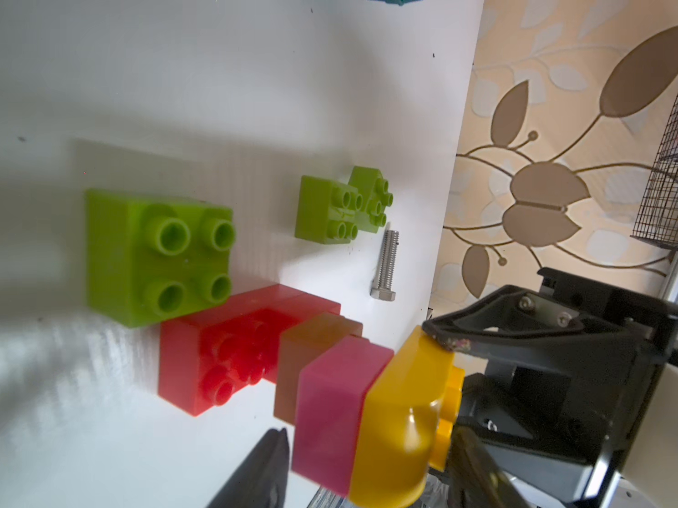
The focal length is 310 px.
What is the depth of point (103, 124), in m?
0.079
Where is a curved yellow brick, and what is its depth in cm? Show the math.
Position in the image: (409, 389)
Edge pixels: (363, 406), (436, 434)
Apparent size = sqrt((436 - 363)**2 + (434 - 406)**2) = 78 px
Actual size ~ 2.2 cm
Depth = focal length * actual size / apparent size = 310 * 2.2 / 78 = 8.7 cm
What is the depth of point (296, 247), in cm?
16.8
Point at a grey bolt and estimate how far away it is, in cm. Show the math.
Position in the image: (382, 292)
Edge pixels: (381, 299), (397, 231)
Apparent size = sqrt((397 - 381)**2 + (299 - 231)**2) = 70 px
Actual size ~ 6.4 cm
Depth = focal length * actual size / apparent size = 310 * 6.4 / 70 = 28.3 cm
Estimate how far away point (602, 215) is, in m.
0.556
